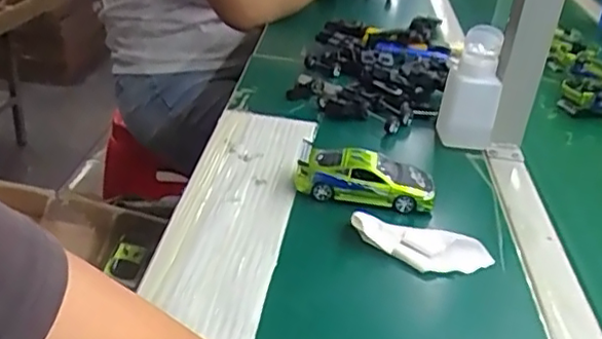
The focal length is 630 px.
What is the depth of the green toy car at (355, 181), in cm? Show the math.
Edges: (296, 168), (435, 190)
Physical span ≈ 13.3 cm
Apparent span = √((435 - 296)² + (190 - 168)²) = 141 px
Distance from the camera = focal length · physical span / apparent span = 630 · 13.3 / 141 = 59.4 cm
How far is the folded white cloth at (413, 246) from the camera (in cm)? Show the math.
Edges: (355, 229), (494, 260)
Physical span ≈ 11.9 cm
Apparent span = √((494 - 355)² + (260 - 229)²) = 142 px
Distance from the camera = focal length · physical span / apparent span = 630 · 11.9 / 142 = 52.8 cm
